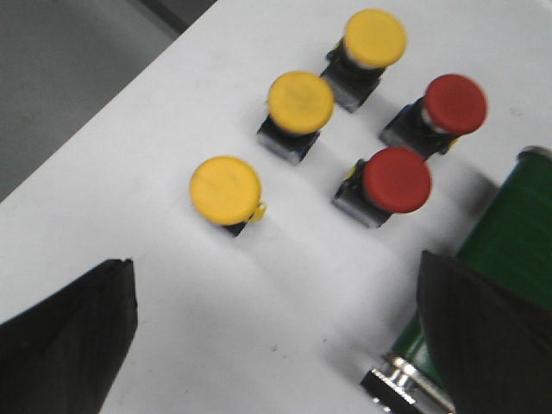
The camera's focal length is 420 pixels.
**Question:** Give the depth of the yellow button @ (299,95) relative to the camera. A rough figure will do.
**Answer:** Around 238 mm

**Question:** At what distance from the camera does the red button @ (395,177) appear? A rough figure will do.
**Answer:** Around 233 mm

**Question:** How wide must the gripper open to fit around the red button @ (395,177)? A rough figure will do.
**Answer:** Around 37 mm

**Question:** Looking at the yellow button @ (299,95), how wide is it? A rough figure will do.
**Answer:** Around 37 mm

